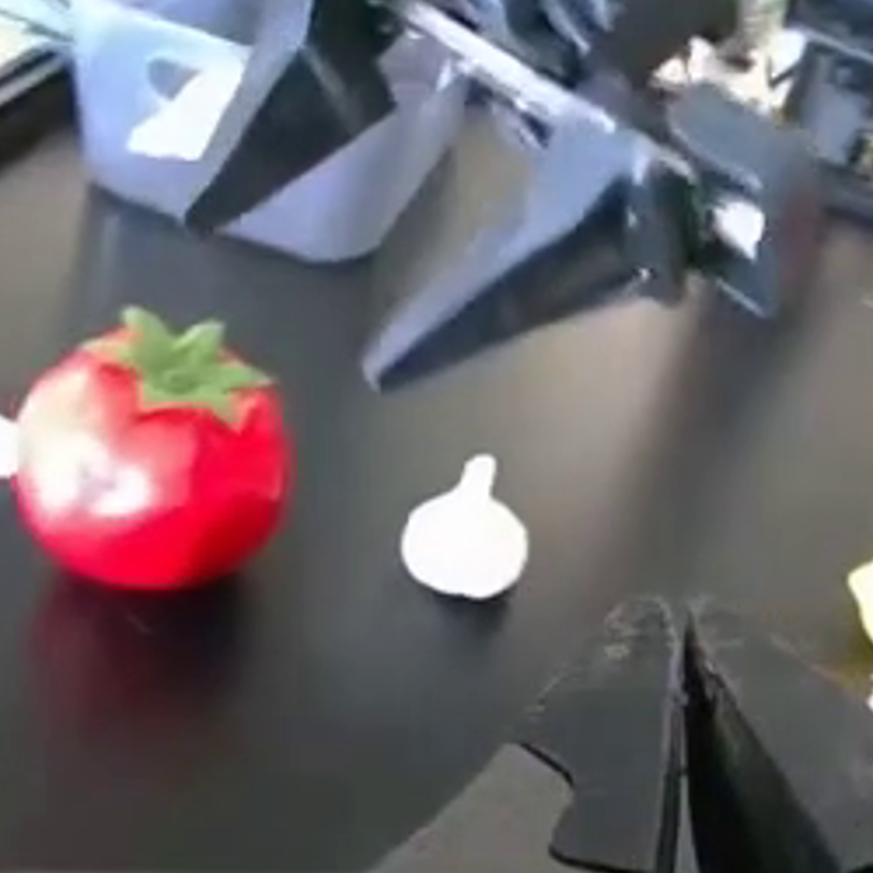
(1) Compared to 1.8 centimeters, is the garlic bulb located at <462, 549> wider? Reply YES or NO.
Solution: YES
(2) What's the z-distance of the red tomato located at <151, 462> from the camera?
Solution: around 27.3 centimeters
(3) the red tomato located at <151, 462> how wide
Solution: around 6.4 centimeters
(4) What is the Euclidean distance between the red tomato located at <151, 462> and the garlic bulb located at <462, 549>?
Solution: around 9.2 centimeters
